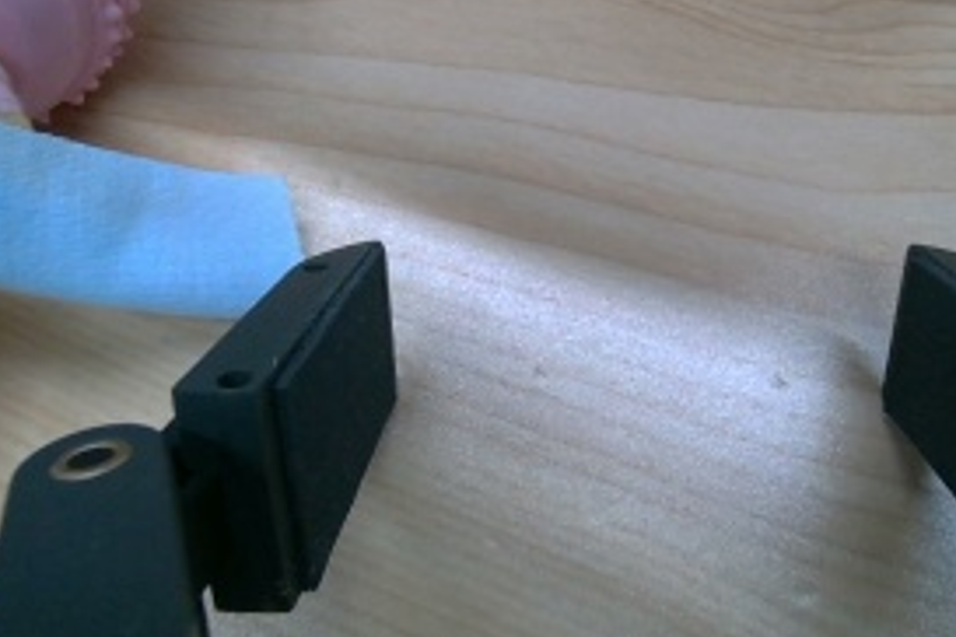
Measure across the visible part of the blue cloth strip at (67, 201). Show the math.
True size ≈ 2.0 cm
Opposite edges: (47, 296), (80, 145)
Size in the image = √((80 - 47)² + (296 - 145)²) = 155 px
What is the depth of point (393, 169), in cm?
12.1
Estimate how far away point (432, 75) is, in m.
0.131
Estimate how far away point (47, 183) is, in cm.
9.3
